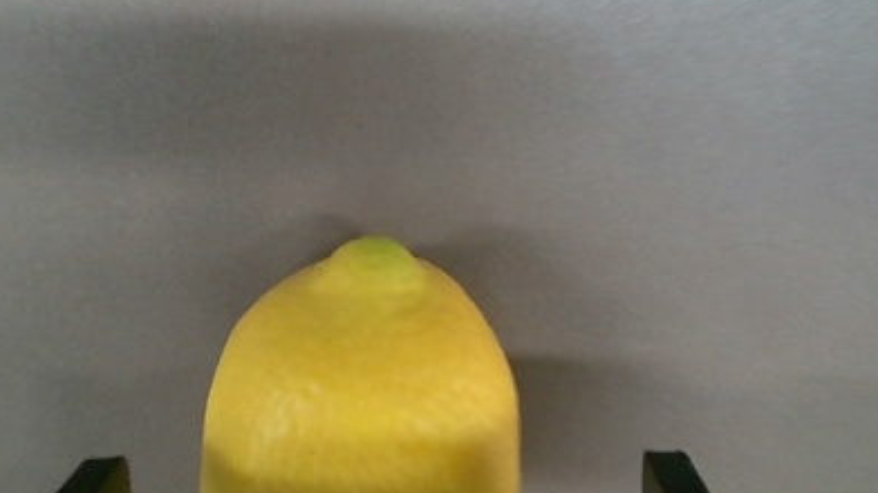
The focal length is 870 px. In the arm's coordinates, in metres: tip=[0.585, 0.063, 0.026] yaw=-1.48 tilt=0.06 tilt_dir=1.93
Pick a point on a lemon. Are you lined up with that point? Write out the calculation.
Lemon: at (361, 408)
Where the gripper would land: (387, 469)
Gap right in the picture ≈ -0.001 m
Gap up in the picture ≈ 0.022 m
Picture right, in the arm's axes = (cos(yaw), sin(yaw)) = (cos(-1.48), sin(-1.48)) = (0.091, -0.996)
Picture up, in the arm's axes = (-sin(yaw), cos(yaw)) = (0.996, 0.091)
Move = gap right × picture right + gap up × picture up = -0.001 × (0.091, -0.996) + 0.022 × (0.996, 0.091) = (0.022, 0.003) m
Target = tip + move = (0.585, 0.063) + (0.022, 0.003) = (0.607, 0.066) m
Length of the move = √(0.022² + 0.003²) = 0.022 m
Lined up (within 0.02 m)? 0.022 ≥ 0.02, so no
